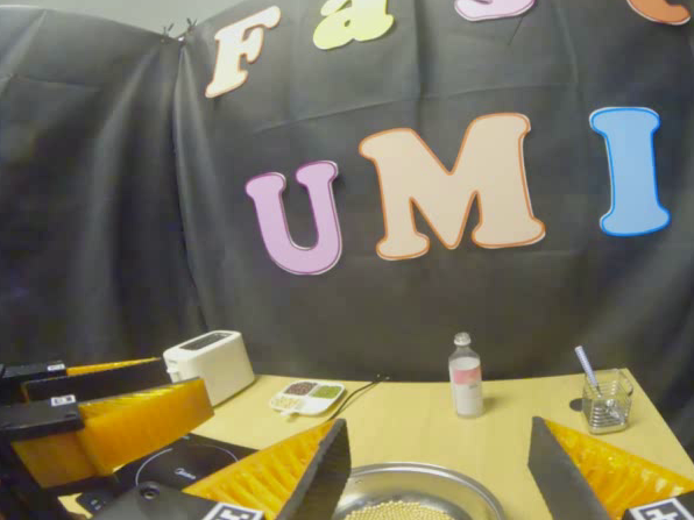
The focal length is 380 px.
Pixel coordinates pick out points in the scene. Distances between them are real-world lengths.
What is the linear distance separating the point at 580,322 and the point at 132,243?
1224 mm

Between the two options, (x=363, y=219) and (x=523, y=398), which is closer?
(x=523, y=398)

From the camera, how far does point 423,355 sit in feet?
2.82

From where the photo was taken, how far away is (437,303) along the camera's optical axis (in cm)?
82.1

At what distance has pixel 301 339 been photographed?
1.00 meters

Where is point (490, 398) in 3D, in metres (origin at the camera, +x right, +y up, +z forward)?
(0.292, -0.338, 0.703)

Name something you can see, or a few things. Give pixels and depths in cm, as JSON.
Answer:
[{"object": "black induction cooktop", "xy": [177, 463], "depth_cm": 51.3}, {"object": "straw", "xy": [586, 364], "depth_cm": 54.3}]

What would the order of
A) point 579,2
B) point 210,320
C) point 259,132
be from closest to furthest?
point 579,2, point 259,132, point 210,320

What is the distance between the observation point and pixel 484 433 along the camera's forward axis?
0.58 metres

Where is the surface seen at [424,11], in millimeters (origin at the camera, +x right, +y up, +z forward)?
(136, 688, 706)

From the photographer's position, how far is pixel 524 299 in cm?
73.7

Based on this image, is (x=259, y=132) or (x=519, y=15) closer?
(x=519, y=15)

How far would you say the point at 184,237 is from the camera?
1.16 meters

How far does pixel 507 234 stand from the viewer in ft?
2.38

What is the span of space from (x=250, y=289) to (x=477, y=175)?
693 millimetres

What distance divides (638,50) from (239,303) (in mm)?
1278

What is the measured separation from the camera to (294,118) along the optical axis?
2.959 feet

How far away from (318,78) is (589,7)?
698mm
